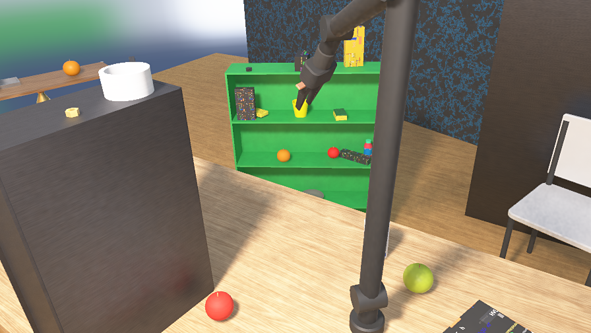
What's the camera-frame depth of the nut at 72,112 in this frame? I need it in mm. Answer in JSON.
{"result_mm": 757}
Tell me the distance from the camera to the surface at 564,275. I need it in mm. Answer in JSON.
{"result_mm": 2368}
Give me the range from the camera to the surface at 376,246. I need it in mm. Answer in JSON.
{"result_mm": 864}
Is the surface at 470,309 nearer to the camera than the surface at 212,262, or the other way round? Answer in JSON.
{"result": "surface at 470,309"}
